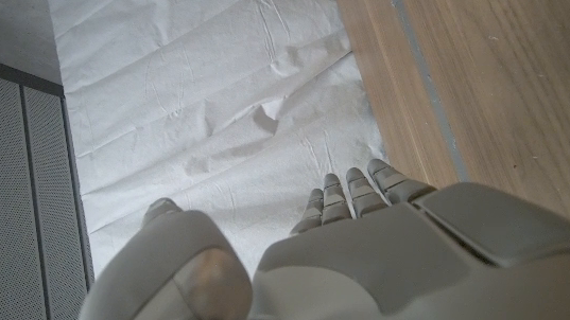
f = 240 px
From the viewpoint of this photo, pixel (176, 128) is 66 cm away.
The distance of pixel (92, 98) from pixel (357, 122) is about 80 cm.
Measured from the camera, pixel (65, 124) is 137 cm away.
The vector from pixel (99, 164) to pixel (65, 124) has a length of 107 cm.
